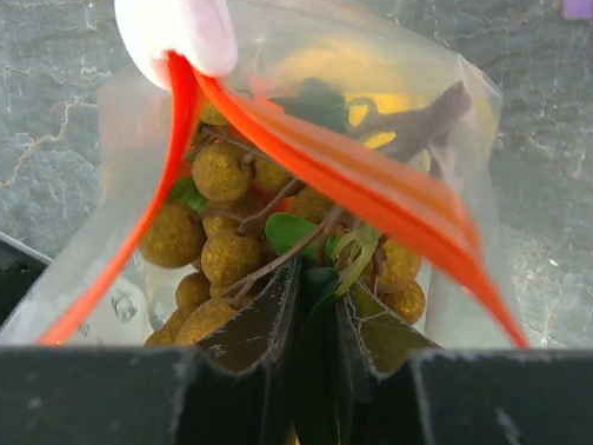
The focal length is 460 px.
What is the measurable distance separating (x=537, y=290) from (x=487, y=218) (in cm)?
5.5

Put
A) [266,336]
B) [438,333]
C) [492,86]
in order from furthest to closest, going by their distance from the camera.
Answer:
1. [438,333]
2. [492,86]
3. [266,336]

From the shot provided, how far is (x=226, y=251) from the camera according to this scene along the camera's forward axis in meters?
0.15

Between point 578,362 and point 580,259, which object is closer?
point 578,362

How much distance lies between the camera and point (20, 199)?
48.0 cm

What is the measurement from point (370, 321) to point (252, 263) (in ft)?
0.23

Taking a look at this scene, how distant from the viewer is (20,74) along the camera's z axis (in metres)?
0.42

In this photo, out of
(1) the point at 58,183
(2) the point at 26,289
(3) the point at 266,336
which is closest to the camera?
(3) the point at 266,336

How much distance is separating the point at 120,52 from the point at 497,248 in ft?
1.02

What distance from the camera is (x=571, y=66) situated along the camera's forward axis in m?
0.23

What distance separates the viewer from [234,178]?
6.09 inches

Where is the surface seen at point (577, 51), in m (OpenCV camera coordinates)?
(0.146, -0.089, 0.226)

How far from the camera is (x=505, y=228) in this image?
0.893 feet

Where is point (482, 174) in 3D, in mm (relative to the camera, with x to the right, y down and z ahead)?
(111, -28, 266)

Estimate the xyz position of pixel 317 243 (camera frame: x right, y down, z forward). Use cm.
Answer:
(0.6, 0.6, 14.0)

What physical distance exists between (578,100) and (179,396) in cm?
26.5

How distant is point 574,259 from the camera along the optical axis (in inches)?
10.23

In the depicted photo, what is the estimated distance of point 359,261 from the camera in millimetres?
129

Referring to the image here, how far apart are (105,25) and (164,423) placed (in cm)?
39.1

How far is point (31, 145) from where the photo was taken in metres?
0.45

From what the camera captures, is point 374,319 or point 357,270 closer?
point 374,319

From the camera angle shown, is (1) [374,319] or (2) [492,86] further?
(2) [492,86]

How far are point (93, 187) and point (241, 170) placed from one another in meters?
0.32
